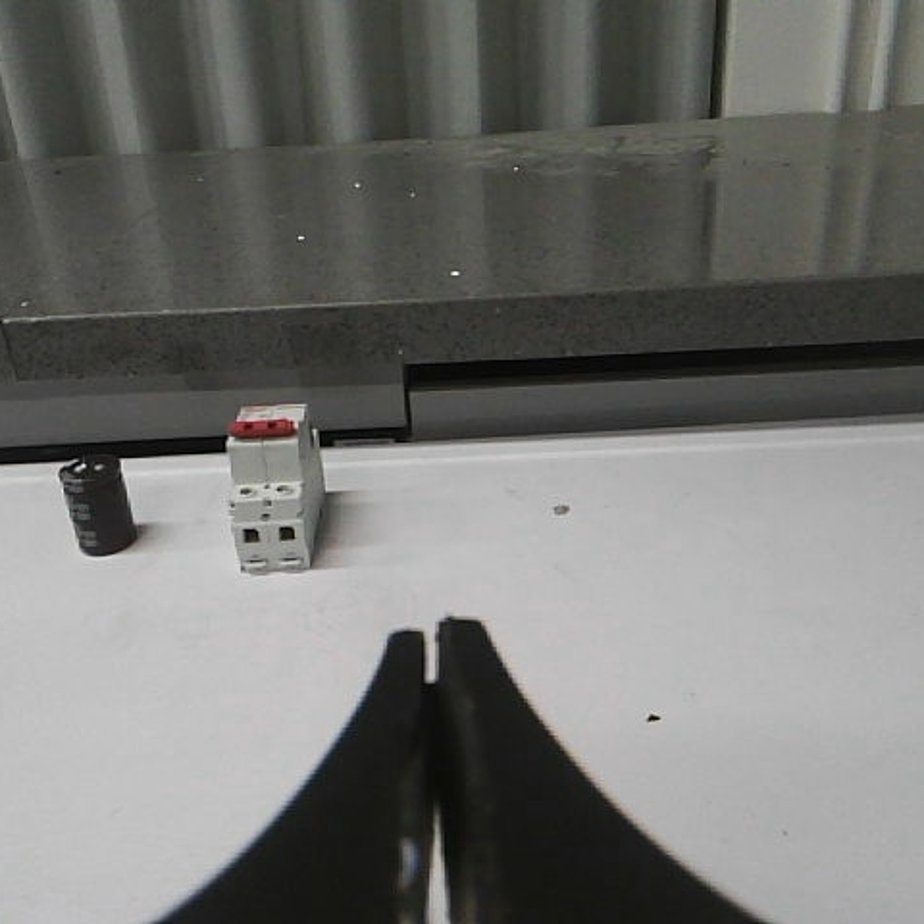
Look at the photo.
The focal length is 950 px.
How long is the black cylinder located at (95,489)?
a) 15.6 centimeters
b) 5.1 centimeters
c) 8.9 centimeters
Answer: b)
